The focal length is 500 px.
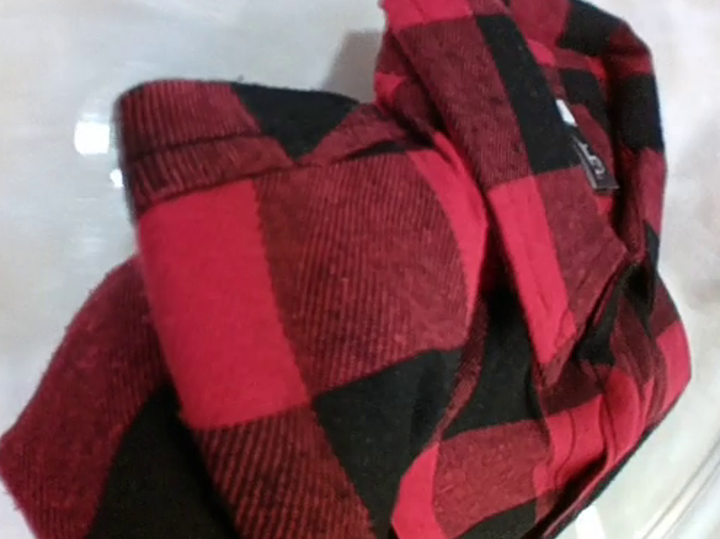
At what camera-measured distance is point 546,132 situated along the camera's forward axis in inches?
4.34

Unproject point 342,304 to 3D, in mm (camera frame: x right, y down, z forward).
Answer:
(-2, 5, 67)

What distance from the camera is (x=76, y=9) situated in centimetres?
13.9

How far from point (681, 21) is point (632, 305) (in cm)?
24.4

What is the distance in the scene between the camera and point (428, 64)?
0.336ft

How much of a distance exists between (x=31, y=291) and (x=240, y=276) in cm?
12.8

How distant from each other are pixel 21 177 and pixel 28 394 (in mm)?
78

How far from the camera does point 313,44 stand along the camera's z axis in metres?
0.17

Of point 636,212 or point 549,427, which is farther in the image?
point 636,212

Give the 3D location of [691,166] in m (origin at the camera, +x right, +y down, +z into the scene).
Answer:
(0.216, -0.062, 0.267)

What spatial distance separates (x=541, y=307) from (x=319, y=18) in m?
0.14

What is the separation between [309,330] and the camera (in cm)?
6.4

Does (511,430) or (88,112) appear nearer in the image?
(511,430)

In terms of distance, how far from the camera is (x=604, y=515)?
0.27 m

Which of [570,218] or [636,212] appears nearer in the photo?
[570,218]

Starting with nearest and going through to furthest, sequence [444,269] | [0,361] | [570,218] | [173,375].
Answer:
[173,375] → [444,269] → [570,218] → [0,361]

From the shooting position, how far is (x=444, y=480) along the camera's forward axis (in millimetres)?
99

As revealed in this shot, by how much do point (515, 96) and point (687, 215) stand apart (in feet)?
0.77

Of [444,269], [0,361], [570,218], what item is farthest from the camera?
[0,361]

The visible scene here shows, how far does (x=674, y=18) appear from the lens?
0.26 meters

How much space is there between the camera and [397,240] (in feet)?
0.24

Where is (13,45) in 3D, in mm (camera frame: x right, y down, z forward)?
(-122, -78, 132)

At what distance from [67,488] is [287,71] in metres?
0.16
